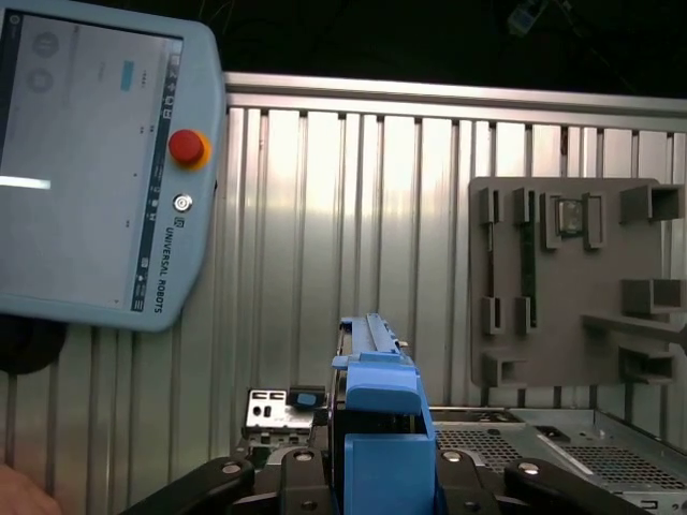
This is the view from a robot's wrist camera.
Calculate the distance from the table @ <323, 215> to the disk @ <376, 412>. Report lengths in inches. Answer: Approximately 13.5 inches
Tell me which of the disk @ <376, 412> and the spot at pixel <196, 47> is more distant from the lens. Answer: The spot at pixel <196, 47>
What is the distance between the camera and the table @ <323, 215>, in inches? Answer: Approximately 17.1 inches
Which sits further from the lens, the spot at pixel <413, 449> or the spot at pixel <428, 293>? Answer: The spot at pixel <428, 293>
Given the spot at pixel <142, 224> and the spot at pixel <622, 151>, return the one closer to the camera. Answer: The spot at pixel <142, 224>
